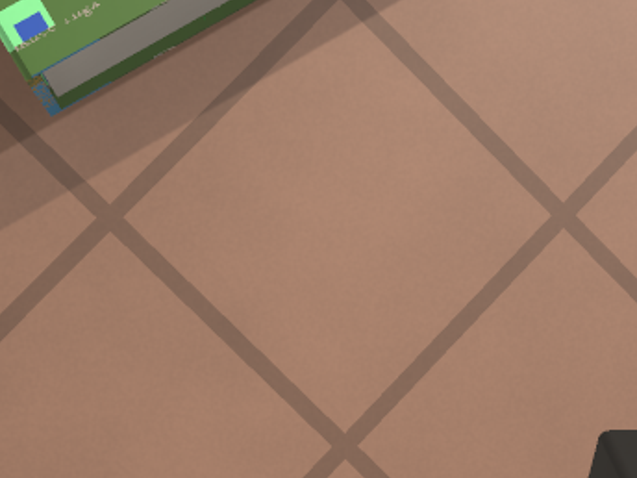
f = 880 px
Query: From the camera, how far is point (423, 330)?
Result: 15.1 centimetres
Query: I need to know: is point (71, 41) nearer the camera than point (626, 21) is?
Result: yes
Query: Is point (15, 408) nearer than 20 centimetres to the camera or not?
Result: yes
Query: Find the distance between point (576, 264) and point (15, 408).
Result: 9.8 centimetres
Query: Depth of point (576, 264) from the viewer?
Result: 15.6 centimetres
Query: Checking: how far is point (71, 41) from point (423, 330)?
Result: 7.4 centimetres
